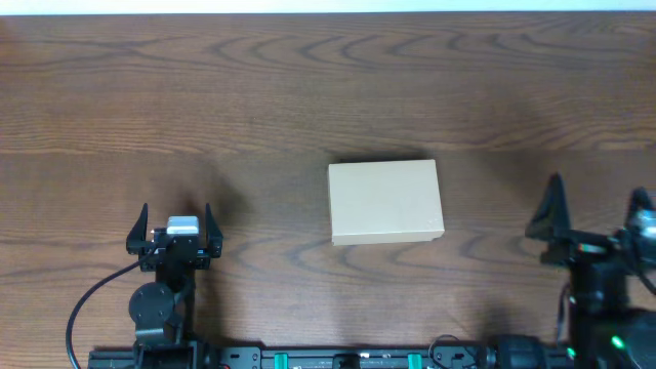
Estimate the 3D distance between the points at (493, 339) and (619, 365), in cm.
30.6
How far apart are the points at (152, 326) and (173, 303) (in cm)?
3.6
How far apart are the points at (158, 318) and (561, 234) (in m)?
0.476
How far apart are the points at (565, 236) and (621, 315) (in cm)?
9.3
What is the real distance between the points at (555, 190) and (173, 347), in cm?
53.2
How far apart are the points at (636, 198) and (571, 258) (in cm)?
12.3
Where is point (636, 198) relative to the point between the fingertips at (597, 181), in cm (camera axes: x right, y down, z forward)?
4.4, 1.9, -0.2
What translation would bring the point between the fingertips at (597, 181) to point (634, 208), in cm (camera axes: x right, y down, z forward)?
4.4, 3.1, 0.0
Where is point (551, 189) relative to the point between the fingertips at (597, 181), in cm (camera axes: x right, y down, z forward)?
-5.4, 0.8, -0.3
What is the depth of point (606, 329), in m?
0.431
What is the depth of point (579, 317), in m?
0.482
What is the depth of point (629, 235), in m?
0.541
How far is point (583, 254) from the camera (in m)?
0.478
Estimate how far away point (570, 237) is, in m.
0.486
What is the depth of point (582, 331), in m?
0.475
